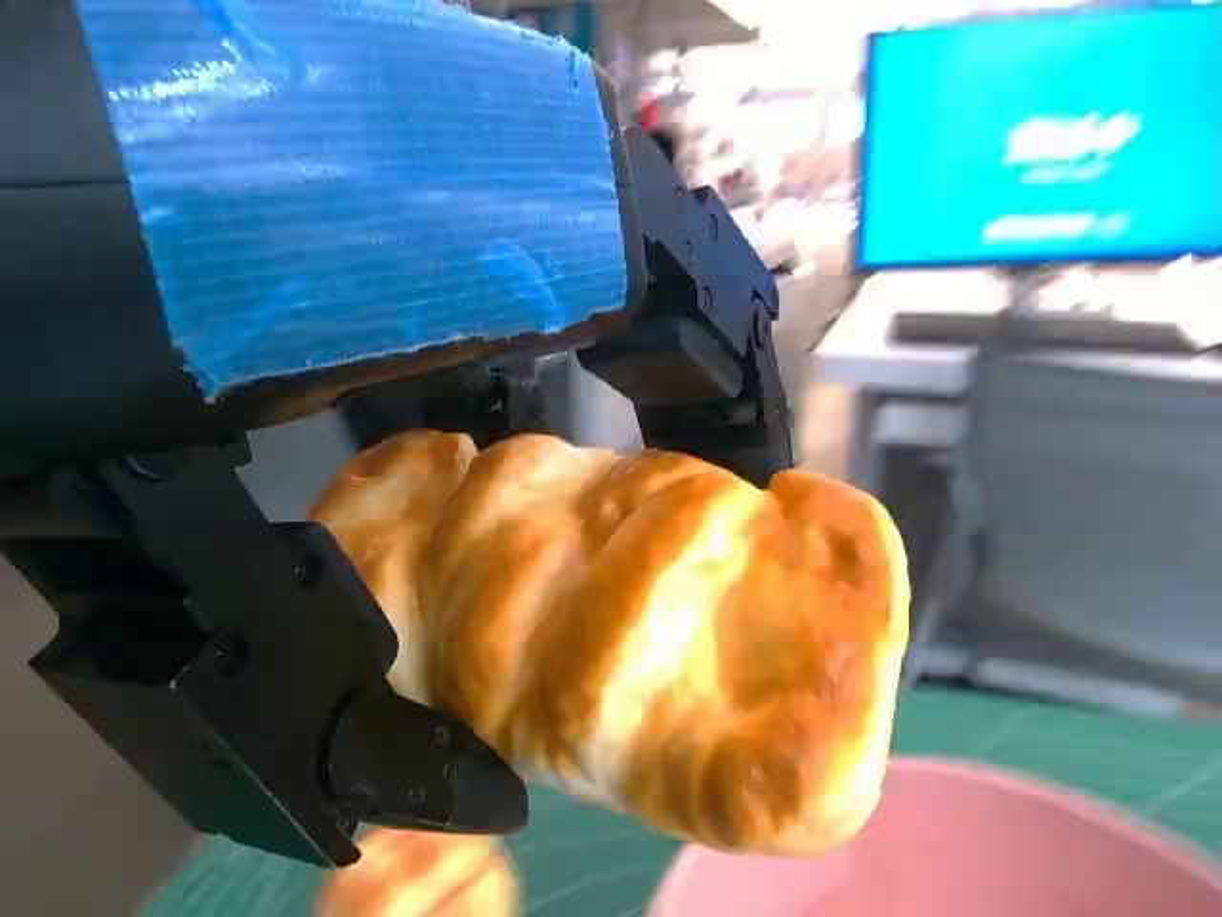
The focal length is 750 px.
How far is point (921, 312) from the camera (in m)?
1.130
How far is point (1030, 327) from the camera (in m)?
1.030
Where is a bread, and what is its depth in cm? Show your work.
Location: (413, 874)
Endpoints: (337, 873), (514, 873)
Apparent size = 514 - 337 = 177 px
True size ~ 7.0 cm
Distance = focal length * true size / apparent size = 750 * 7.0 / 177 = 29.7 cm
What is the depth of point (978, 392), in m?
0.880
